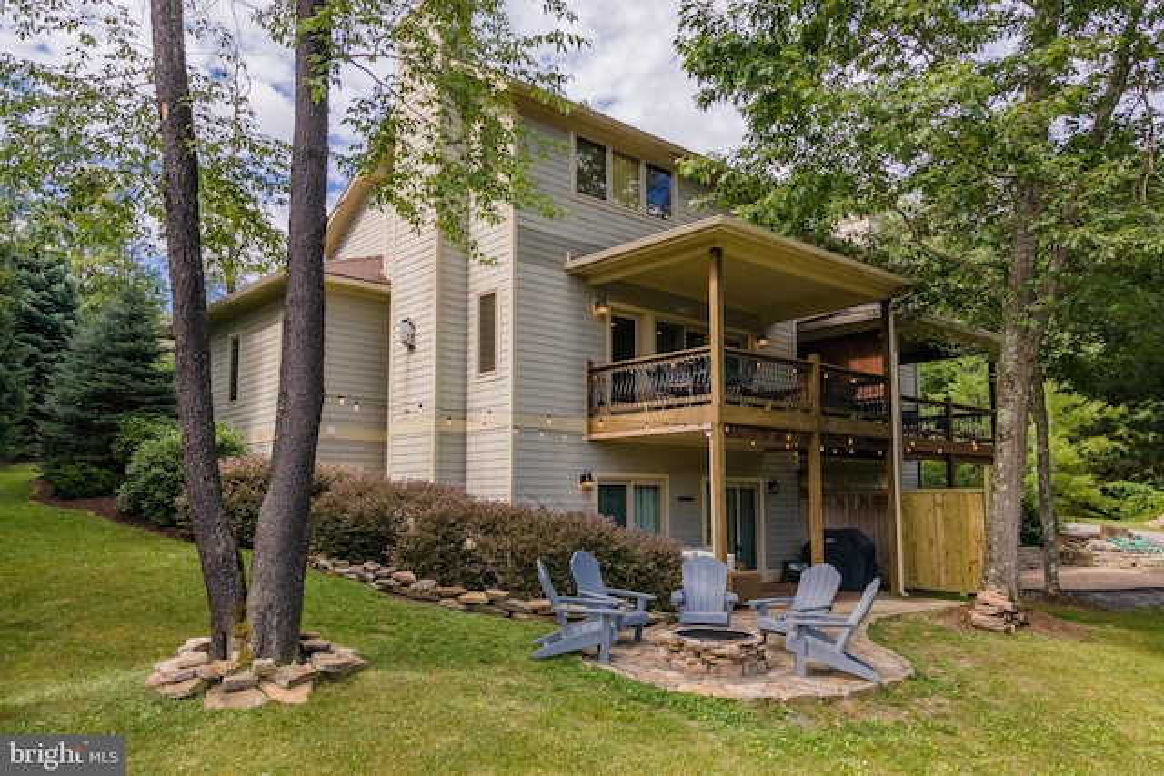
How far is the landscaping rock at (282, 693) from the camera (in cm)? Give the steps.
Edge pixels: (258, 687), (312, 688)
Real span ≈ 37.5 cm
Span in pixels = √((312 - 258)² + (688 - 687)²) = 54 px
Focal length ≈ 820 px
Depth = focal length · real span / span in pixels = 820 · 37.5 / 54 = 569.4 cm
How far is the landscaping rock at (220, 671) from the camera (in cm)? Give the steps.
Edge pixels: (200, 677), (235, 661)
Real span ≈ 27.2 cm
Span in pixels = √((235 - 200)² + (677 - 661)²) = 38 px
Depth = focal length · real span / span in pixels = 820 · 27.2 / 38 = 586.9 cm
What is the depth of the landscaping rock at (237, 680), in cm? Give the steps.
Edge pixels: (221, 685), (257, 677)
Real span ≈ 25.8 cm
Span in pixels = √((257 - 221)² + (685 - 677)²) = 37 px
Depth = focal length · real span / span in pixels = 820 · 25.8 / 37 = 571.8 cm
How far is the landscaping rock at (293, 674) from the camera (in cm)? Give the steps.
Edge pixels: (272, 680), (315, 669)
Real span ≈ 31.9 cm
Span in pixels = √((315 - 272)² + (680 - 669)²) = 44 px
Depth = focal length · real span / span in pixels = 820 · 31.9 / 44 = 594.5 cm
